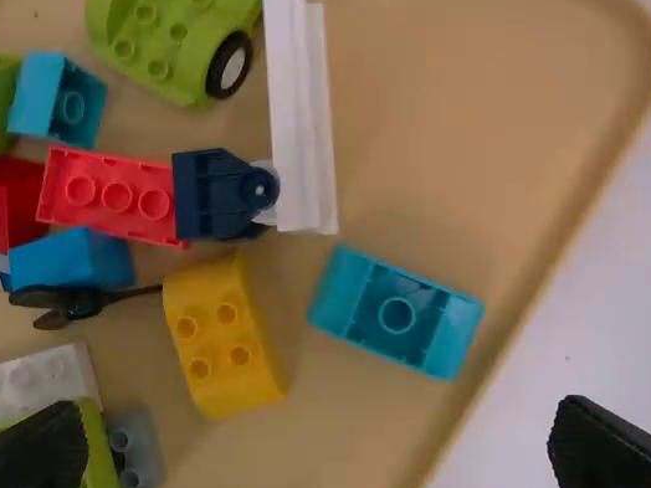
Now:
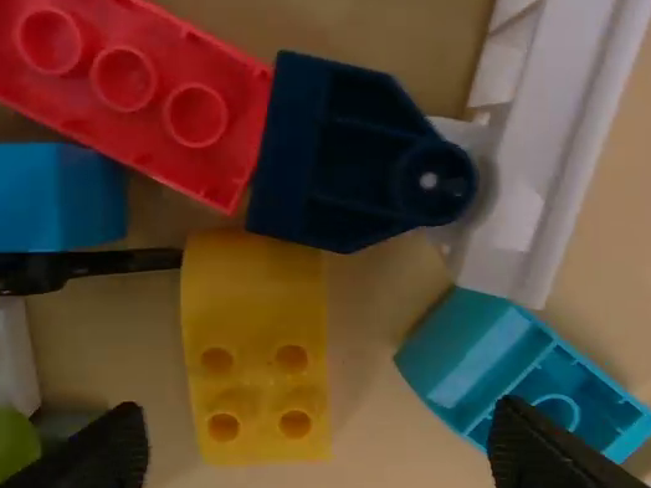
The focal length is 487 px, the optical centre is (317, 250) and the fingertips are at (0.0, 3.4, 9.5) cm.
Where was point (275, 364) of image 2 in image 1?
[219, 321]
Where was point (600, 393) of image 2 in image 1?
[424, 291]
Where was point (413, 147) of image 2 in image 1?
[240, 175]
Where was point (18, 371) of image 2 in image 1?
[85, 378]
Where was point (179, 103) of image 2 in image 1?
[144, 200]
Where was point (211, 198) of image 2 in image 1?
[169, 242]
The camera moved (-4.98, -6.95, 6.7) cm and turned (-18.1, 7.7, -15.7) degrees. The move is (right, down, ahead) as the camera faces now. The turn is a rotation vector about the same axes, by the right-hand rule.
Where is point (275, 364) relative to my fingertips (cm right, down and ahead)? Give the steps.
In image 1: (219, 321)
Lens distortion: small
Corrected for the turn = (219, 321) rotated by (18.1, -7.7, 15.7) degrees = (152, 127)
Disparity in y = 127 - 364 = -237 px
Pixels from centre = 127 - 250 = -123 px
Depth = (focal length * move down - pixels from centre * move ahead) / disparity = (487 * (-6.95) - (-123) * 6.7) / (-237) = (-3384.65 - (-824.1)) / (-237) = -2560.55 / (-237) = 10.8 cm
Right of the camera = (x - centre x) * depth / focal length = (275 - 317) * 10.8 / 487 = -0.9 cm
Down from the camera = (y - centre y) * depth / focal length = (364 - 250) * 10.8 / 487 = 2.5 cm
Offset = (right, down, depth) - fingertips = (-0.9, 2.5, 10.8) - (0.0, 3.4, 9.5) = (-0.9, -0.9, 1.3) cm
Is that point where the fingertips would close? no
